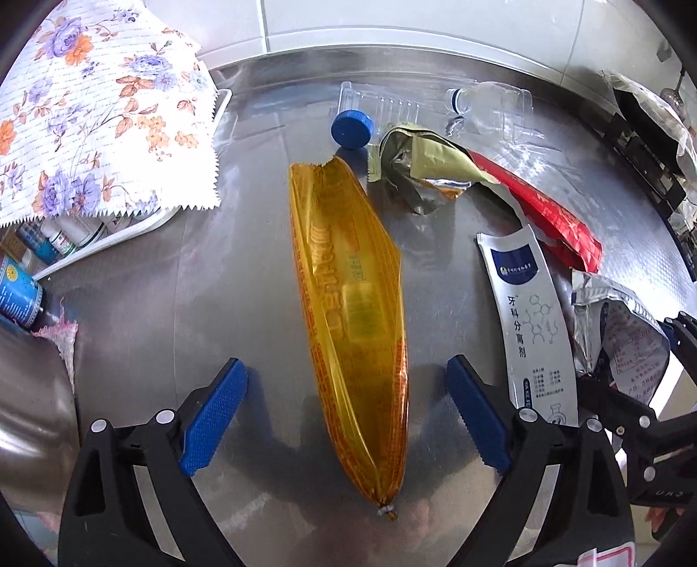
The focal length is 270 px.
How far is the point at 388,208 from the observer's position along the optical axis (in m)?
0.163

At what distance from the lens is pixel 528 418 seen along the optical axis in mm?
62

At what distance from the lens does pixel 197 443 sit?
0.205ft

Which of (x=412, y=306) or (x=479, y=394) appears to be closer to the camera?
(x=479, y=394)

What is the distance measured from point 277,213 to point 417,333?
111 millimetres

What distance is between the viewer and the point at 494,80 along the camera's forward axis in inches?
12.27

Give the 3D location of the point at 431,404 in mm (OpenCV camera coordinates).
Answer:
(38, 53, 108)

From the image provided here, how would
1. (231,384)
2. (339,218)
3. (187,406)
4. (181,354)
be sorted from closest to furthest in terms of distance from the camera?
(187,406)
(231,384)
(181,354)
(339,218)

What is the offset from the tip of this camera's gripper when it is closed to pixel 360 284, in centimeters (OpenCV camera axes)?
(0.7, -3.6, 0.0)

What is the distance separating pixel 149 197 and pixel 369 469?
0.191 metres

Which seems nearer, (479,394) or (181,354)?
(479,394)

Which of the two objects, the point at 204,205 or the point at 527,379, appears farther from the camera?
the point at 204,205

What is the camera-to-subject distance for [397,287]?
126 mm

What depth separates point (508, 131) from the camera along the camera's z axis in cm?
20.9

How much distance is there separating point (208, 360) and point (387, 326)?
0.295 feet

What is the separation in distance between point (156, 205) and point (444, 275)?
18.2 cm

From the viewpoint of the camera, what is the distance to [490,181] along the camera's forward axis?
0.370 feet

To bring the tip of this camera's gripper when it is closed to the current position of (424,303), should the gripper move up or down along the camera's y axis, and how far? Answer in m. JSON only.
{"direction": "up", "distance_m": 0.026}

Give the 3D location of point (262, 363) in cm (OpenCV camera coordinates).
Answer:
(-4.0, 3.6, 11.8)

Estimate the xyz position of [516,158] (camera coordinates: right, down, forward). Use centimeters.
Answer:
(16.7, -12.6, 20.2)

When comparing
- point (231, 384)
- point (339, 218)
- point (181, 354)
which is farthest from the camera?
point (339, 218)

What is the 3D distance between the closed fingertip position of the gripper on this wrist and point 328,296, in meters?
0.031

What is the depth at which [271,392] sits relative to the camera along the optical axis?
11.2 centimetres

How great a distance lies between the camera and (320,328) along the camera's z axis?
107 millimetres

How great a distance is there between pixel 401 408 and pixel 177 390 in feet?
0.359

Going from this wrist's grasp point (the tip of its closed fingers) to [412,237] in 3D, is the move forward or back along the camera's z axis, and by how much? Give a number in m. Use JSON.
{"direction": "forward", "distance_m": 0.021}

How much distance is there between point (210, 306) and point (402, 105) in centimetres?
20.1
